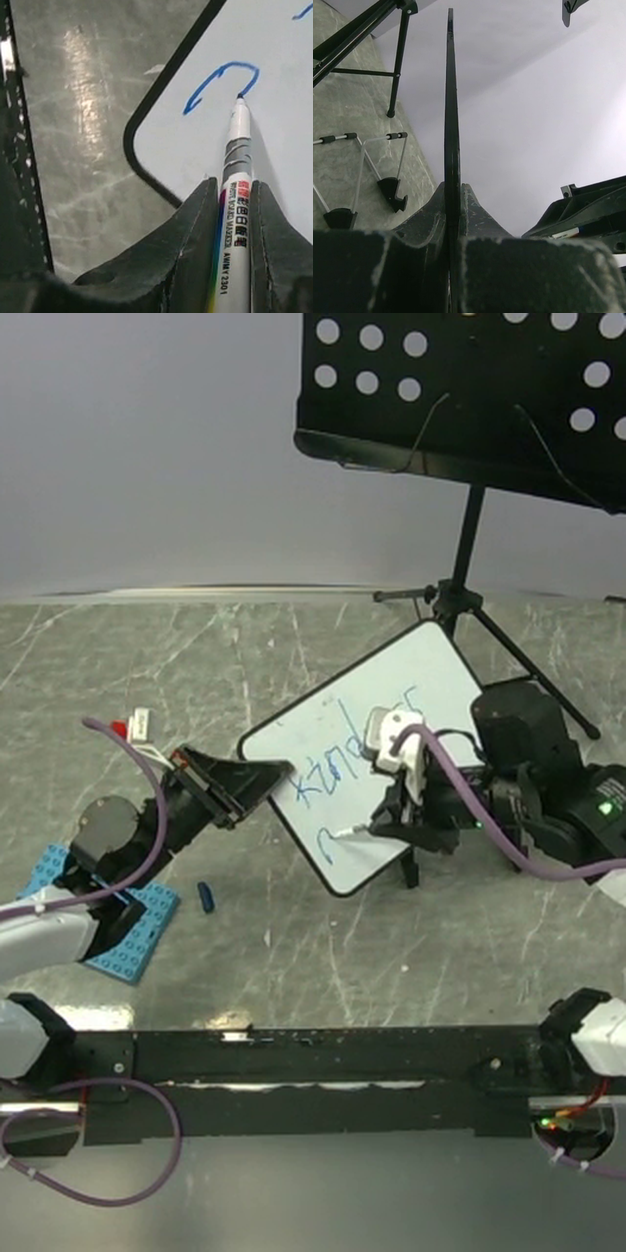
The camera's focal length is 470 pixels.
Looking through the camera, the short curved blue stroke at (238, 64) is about 19 cm away.
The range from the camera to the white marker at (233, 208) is 13 cm.
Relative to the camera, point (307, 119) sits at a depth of 19 cm.
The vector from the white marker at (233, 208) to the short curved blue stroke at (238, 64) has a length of 8 cm.
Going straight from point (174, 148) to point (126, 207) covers 19 cm.
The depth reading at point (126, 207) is 40 cm.
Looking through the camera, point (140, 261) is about 9 cm away.
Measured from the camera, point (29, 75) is 42 cm away.
